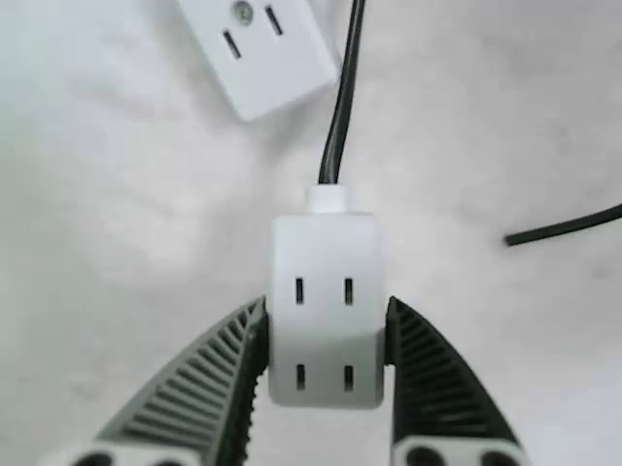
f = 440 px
Which is nearer to the camera, would you say: the point at column 313, row 417 or the white outlet block at column 325, row 277?
A: the white outlet block at column 325, row 277
B: the point at column 313, row 417
A
Does the point at column 483, row 437 fall at a range of less than 5 cm from the camera?
A: Yes
B: No
B
Which one's further back, the point at column 491, row 272 or the point at column 565, row 393?
A: the point at column 565, row 393
B: the point at column 491, row 272
A
I want to know how far the point at column 458, row 189 is from the camera.
A: 14.8 cm
B: 22.2 cm
A
does the point at column 544, row 259 sit further than 7.3 cm away from the lens
A: No
B: Yes
B
